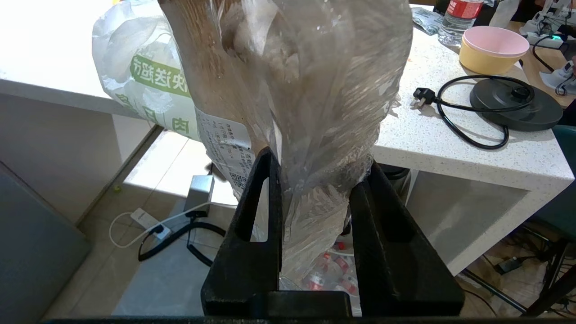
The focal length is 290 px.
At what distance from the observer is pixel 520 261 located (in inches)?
46.12

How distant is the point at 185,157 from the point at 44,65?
0.922 meters

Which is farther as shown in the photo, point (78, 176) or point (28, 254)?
point (78, 176)

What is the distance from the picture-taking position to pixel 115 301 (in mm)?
1052

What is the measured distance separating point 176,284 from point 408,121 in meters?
1.022

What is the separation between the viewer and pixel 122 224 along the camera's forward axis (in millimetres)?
1251

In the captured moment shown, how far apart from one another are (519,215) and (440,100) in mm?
236

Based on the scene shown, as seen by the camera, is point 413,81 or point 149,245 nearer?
point 413,81

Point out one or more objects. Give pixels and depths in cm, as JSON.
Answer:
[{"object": "bag", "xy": [139, 77], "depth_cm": 37.7}]

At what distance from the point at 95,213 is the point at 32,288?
38.4 centimetres

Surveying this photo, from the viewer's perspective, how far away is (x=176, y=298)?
1062mm

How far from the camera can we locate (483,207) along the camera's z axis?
1.840 feet

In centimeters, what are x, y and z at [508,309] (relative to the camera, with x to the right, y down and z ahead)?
(81.3, 54.4, 105.2)

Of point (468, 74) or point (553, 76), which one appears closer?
point (468, 74)

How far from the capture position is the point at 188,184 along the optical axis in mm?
1387

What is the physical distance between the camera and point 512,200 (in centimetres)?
47.7

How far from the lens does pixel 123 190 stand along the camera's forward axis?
4.486 ft

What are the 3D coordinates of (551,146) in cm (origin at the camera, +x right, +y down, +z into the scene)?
(41.3, -2.4, 44.8)
